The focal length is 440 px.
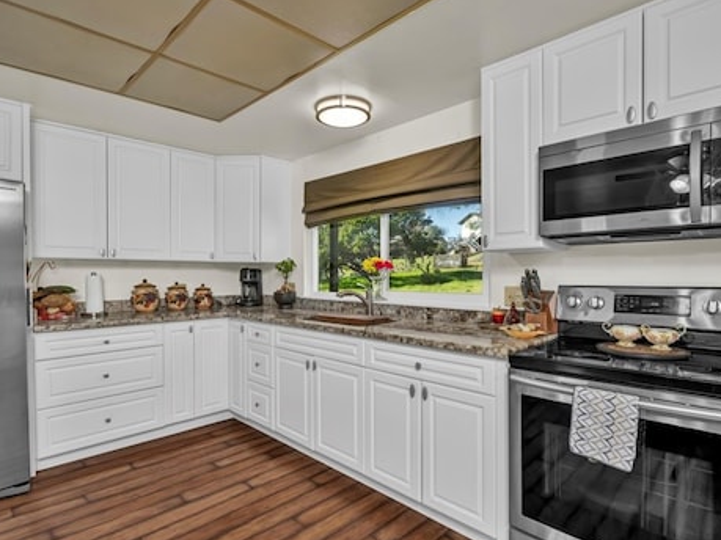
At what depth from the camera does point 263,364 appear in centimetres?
316

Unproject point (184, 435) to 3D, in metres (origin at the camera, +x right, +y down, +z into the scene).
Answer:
(-1.33, 1.25, 3.28)

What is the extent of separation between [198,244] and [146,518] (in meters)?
2.18

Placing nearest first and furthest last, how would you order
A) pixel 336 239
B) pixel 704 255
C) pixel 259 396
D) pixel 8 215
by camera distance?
pixel 704 255
pixel 8 215
pixel 259 396
pixel 336 239

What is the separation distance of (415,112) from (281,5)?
138cm

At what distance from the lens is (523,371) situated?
1.75 m

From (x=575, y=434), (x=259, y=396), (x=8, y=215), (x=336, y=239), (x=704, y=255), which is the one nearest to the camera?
(x=575, y=434)

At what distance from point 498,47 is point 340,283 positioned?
2.20m

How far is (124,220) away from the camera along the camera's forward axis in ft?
11.0

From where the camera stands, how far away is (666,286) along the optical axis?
1.98 meters

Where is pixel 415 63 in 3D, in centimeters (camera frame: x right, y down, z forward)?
(28, -104, 225)

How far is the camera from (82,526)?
210 centimetres

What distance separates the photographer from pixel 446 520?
2.09 metres

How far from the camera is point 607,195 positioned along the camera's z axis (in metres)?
1.87

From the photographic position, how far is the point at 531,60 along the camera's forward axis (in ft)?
6.85

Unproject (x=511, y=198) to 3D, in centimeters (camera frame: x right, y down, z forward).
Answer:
(73, -35, 217)

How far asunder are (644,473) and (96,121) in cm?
357

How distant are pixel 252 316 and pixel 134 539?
156 centimetres

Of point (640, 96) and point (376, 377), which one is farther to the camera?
point (376, 377)

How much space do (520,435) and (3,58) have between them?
286 centimetres

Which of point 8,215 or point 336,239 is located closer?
point 8,215

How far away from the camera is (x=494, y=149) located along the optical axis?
7.26 ft

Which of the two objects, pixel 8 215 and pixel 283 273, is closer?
pixel 8 215
